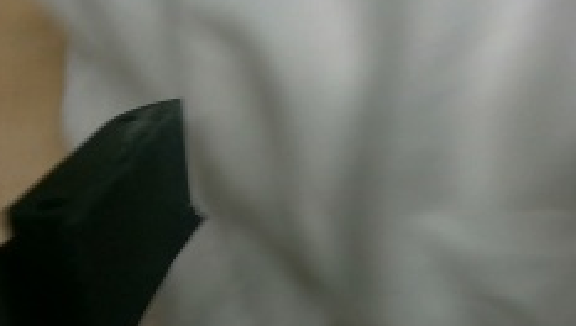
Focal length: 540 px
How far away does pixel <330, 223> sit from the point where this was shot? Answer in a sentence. The camera is 4.7 inches from pixel <330, 223>.
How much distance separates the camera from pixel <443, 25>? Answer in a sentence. I'd estimate 5.6 inches.
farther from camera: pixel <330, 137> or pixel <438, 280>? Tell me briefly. Pixel <330, 137>, by depth.
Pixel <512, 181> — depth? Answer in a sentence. The camera is 4.8 inches from pixel <512, 181>.
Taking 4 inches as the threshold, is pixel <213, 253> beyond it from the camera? Yep.
